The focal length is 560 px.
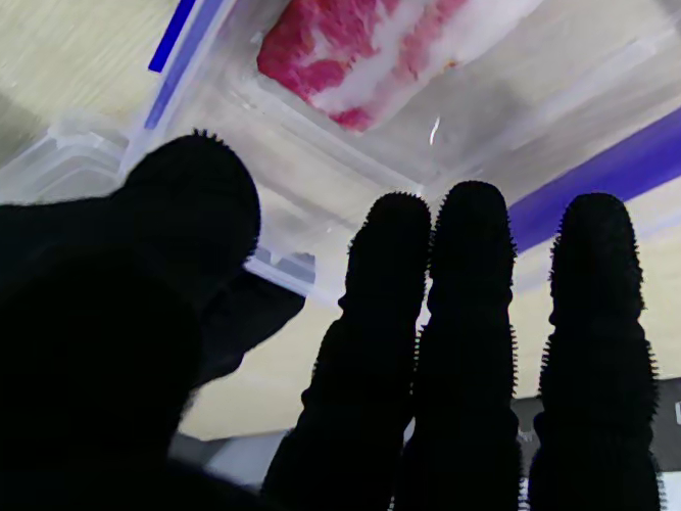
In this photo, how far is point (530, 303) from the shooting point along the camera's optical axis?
1.082 feet

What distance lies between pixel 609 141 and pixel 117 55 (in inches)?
8.10

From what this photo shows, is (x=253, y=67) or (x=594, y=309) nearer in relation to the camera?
(x=594, y=309)

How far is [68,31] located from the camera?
23.1 cm

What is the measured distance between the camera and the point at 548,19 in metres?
0.177

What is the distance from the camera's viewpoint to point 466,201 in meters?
0.127

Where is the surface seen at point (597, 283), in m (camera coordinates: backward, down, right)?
(-0.114, 0.006, 0.055)

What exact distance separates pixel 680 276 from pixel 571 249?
219 mm

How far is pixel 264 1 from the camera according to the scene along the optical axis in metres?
0.197

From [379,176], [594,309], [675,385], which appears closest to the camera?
[594,309]

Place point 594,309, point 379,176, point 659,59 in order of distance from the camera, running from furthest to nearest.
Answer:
1. point 379,176
2. point 659,59
3. point 594,309

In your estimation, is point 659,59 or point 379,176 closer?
point 659,59

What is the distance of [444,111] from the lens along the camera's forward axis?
0.224 metres

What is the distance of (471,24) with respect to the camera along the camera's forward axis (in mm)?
176

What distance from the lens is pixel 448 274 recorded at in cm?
12.4

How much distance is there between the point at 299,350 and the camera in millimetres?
470

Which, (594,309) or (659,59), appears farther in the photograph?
(659,59)

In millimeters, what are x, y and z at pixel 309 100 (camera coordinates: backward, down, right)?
(-222, -62, -11)

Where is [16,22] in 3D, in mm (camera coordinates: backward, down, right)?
(-234, -94, -129)

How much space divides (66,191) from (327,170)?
16.0 cm

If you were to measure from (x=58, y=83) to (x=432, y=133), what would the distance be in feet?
0.549

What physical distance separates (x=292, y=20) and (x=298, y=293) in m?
0.123

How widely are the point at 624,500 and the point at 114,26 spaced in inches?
9.06
